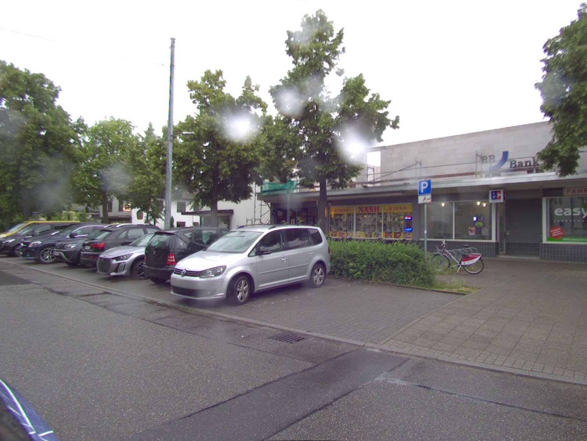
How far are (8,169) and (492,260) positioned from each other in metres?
31.6

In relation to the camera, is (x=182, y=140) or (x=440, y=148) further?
(x=182, y=140)

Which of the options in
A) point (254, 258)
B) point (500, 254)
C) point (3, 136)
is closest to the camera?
point (254, 258)

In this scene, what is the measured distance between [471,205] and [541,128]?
6547mm

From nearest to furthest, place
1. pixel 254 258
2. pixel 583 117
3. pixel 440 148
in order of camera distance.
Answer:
pixel 254 258
pixel 583 117
pixel 440 148

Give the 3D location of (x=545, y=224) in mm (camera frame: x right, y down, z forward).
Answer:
(11781, 169, 16697)

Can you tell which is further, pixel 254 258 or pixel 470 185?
pixel 470 185

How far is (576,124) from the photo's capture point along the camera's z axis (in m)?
9.89

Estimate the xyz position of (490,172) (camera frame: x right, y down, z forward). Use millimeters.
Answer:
(9350, -2231, 17054)

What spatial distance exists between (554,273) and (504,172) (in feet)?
22.8

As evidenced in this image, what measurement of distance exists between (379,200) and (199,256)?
1622 cm

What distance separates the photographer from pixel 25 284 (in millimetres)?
10463

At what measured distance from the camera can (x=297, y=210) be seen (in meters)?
27.4

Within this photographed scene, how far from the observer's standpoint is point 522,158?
17.0 m

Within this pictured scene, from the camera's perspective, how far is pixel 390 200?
21.9 meters

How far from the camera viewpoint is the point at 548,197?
16694 mm

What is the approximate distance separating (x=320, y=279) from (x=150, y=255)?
15.0 ft

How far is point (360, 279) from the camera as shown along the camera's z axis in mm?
10512

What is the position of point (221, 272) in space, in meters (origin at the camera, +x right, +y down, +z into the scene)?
(-1.44, 1.01, 7.41)

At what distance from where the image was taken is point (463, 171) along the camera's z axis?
18787mm

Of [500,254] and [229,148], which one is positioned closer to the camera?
[500,254]

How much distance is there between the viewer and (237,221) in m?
37.0

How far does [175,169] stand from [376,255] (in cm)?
1444
